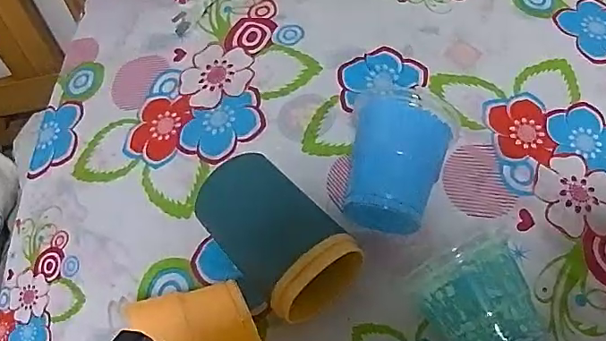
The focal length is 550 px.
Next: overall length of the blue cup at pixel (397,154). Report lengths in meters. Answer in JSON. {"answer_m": 0.094}
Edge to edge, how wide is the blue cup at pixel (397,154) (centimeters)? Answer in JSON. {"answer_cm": 6.0}
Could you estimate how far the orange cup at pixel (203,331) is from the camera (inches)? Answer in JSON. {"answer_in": 11.6}
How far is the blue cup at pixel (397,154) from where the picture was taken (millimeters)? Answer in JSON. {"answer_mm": 350}
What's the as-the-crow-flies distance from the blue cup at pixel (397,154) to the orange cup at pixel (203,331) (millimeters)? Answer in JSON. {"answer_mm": 162}
